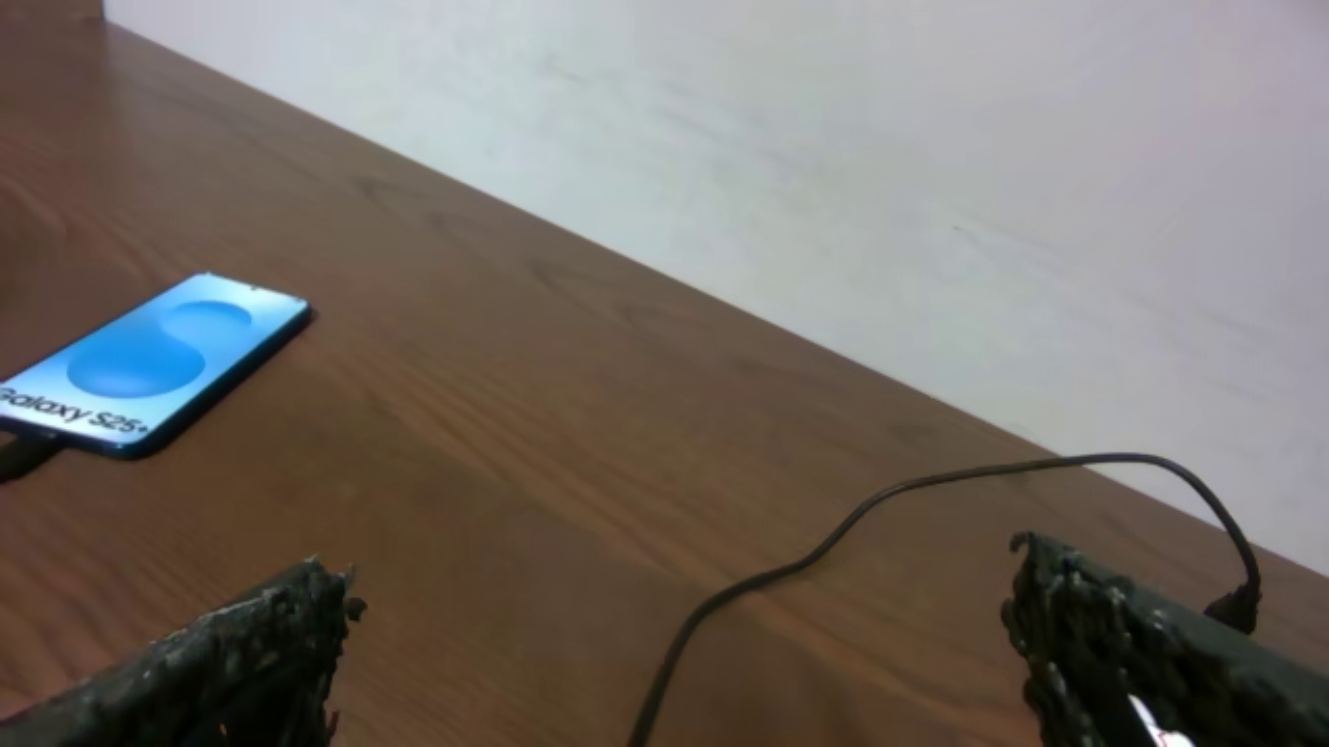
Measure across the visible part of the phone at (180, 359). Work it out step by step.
Real size: about 15.3 cm
Edges: (45, 435), (293, 297)
Apparent size = sqrt((293 - 45)^2 + (435 - 297)^2) = 284 px
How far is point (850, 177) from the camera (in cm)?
56.3
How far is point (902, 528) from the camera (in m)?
0.411
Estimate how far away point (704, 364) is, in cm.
51.7
